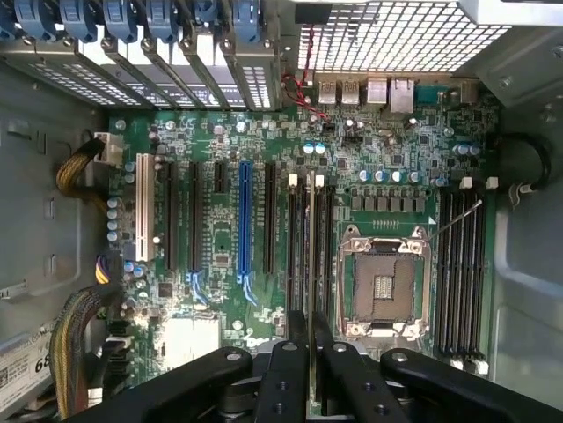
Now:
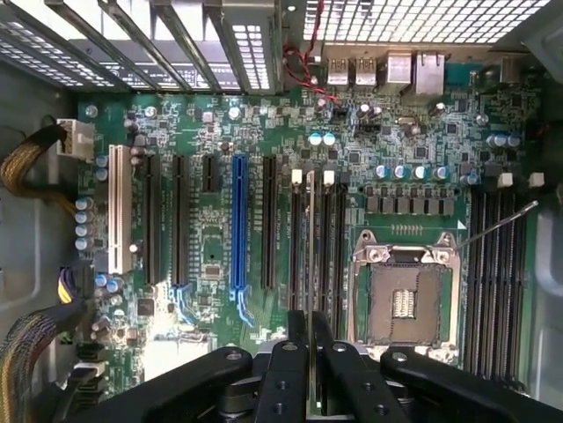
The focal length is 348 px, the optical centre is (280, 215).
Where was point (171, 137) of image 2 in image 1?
[188, 146]
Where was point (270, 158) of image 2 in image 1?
[271, 164]
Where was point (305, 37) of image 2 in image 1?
[299, 67]
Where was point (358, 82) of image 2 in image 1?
[344, 101]
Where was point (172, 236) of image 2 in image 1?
[189, 230]
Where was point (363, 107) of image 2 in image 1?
[348, 122]
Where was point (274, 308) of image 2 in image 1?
[274, 291]
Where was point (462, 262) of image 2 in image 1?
[432, 251]
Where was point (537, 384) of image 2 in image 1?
[494, 354]
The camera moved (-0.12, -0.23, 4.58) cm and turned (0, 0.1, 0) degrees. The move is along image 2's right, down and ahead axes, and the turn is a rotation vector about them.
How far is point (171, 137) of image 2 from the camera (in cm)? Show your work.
Same point in image 1: (188, 146)
Lens distortion: small
With the camera's turn undone = (188, 146) rotated by (0, -0.1, 0) degrees = (187, 146)
Parallax in x = 187 − 171 = 16 px
Pixels from centre = 187 − 280 = -93 px
Depth = (focal length × move right − pixels from centre × move ahead) / parallax = (348 × (-0.12) − (-93) × 4.58) / 16 = (-41.76 − (-425.94)) / 16 = 384.18 / 16 = 24.0 cm
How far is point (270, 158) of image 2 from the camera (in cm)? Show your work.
Same point in image 1: (271, 164)
Lens distortion: small
With the camera's turn undone = (271, 164) rotated by (0, -0.1, 0) degrees = (270, 164)
Parallax in y = 164 − 158 = 6 px, too small to triangulate
Depth ≈ 23.3 cm
